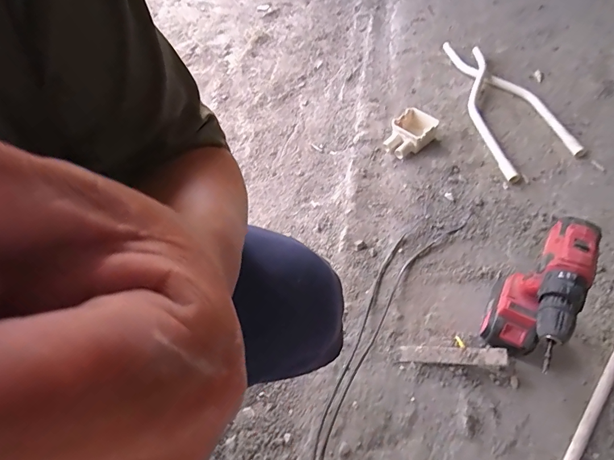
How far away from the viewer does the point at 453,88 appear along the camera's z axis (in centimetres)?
99.7

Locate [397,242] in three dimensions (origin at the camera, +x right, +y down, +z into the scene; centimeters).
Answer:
(18.1, 2.5, 76.1)

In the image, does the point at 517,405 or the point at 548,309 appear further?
the point at 517,405

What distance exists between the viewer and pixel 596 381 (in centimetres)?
56.1

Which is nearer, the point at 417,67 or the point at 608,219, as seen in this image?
the point at 608,219

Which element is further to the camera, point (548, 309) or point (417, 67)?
point (417, 67)

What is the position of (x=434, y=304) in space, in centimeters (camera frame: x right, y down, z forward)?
(22.9, 13.3, 67.7)

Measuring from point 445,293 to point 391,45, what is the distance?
2.807 feet

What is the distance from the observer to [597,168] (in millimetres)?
783

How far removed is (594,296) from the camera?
644 millimetres

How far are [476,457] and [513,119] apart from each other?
72.2 cm

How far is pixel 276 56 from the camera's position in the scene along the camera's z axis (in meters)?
1.270

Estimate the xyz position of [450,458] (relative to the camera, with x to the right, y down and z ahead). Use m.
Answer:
(0.207, 0.328, 0.540)

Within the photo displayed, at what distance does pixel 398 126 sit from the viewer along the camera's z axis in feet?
2.926

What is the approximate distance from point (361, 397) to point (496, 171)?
55.1 centimetres

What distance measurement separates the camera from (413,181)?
2.784 feet

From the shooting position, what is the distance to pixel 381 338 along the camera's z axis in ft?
2.122

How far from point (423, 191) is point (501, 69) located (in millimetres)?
587

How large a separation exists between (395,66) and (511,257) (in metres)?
0.725

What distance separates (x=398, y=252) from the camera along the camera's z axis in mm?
746

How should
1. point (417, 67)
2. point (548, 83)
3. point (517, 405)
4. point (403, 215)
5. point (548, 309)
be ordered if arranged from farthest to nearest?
1. point (417, 67)
2. point (548, 83)
3. point (403, 215)
4. point (517, 405)
5. point (548, 309)

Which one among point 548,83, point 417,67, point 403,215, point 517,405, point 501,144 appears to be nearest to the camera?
point 517,405

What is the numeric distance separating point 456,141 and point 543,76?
339 millimetres
